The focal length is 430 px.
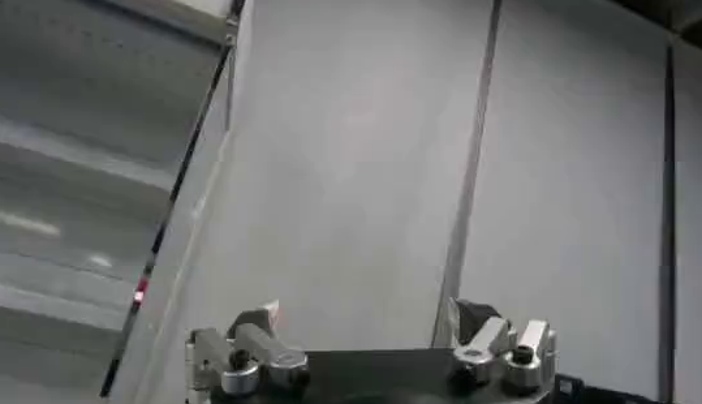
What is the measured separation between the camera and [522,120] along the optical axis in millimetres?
2133

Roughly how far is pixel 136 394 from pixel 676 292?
2.48 meters

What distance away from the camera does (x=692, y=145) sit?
2.41 meters

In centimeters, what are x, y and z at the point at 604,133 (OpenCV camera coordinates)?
(134.2, -36.0, 226.1)

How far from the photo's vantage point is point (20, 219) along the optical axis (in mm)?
1273

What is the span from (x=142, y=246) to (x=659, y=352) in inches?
93.22

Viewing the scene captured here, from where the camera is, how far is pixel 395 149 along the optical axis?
75.10 inches

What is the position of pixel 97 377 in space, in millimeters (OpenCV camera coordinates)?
(-726, 500, 1209)

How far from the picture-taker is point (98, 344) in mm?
1232

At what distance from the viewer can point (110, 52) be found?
1.25 metres

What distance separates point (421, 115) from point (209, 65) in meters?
1.06

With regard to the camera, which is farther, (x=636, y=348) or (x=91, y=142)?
(x=636, y=348)

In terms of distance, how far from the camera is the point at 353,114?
74.18 inches

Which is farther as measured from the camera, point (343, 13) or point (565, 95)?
point (565, 95)

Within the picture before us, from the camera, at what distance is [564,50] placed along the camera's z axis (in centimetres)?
231.0

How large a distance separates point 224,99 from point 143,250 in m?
0.54

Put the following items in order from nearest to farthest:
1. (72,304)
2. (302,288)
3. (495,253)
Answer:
(72,304) → (302,288) → (495,253)

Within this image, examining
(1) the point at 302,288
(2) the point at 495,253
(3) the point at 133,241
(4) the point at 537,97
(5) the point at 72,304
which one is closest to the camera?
(5) the point at 72,304

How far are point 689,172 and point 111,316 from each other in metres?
2.83

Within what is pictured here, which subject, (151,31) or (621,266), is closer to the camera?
(151,31)

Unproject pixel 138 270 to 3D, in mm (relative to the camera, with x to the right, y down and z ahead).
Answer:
(-659, 213, 1334)

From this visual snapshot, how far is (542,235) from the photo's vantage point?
202.6cm

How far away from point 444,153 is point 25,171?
5.113ft
